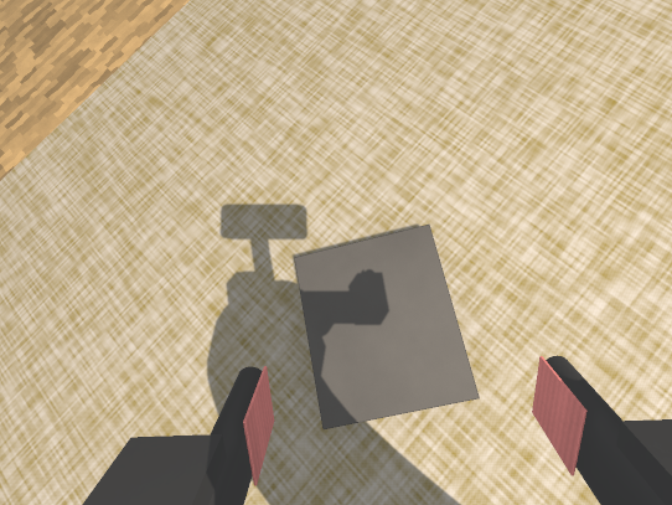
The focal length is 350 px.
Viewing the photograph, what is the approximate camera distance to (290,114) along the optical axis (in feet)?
1.16

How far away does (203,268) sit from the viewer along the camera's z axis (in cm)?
33.6

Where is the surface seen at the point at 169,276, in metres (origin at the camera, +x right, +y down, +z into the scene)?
(-0.158, 0.022, 0.342)

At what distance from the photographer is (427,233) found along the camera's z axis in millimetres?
275

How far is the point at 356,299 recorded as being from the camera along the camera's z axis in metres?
0.28

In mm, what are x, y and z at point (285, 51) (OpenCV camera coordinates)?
(-54, -219, 372)

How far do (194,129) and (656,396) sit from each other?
0.47m

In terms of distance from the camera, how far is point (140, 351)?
1.086ft

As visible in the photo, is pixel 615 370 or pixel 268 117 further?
pixel 268 117

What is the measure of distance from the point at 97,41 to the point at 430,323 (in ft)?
6.74

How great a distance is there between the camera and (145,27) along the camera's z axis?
5.165ft

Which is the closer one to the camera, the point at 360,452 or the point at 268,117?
the point at 360,452

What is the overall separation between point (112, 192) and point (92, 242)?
0.179ft

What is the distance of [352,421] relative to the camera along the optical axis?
10.16 inches

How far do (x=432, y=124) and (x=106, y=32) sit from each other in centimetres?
194.5

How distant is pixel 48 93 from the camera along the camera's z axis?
159.9 cm
